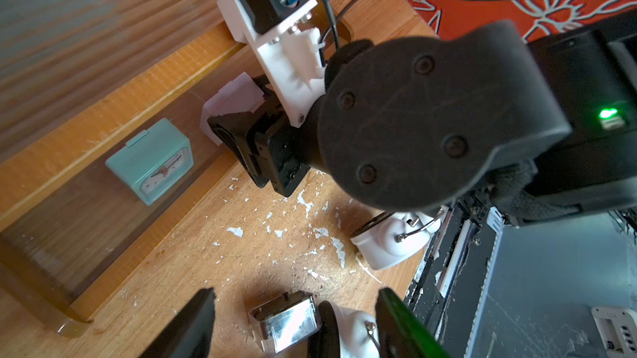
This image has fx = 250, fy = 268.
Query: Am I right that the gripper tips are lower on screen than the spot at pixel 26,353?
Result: No.
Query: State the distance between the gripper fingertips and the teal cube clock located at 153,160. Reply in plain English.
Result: Distance from the fingertips to the teal cube clock located at 153,160: 167mm.
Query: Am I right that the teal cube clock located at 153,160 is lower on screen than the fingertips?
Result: No.
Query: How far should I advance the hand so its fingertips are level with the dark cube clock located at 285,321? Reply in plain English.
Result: Along where the gripper points, the separation between its tips and the dark cube clock located at 285,321 is 75mm.
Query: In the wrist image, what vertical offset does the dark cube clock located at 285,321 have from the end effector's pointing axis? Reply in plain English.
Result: In the gripper's own frame, the dark cube clock located at 285,321's up/down displacement from the approach line is 135mm down.
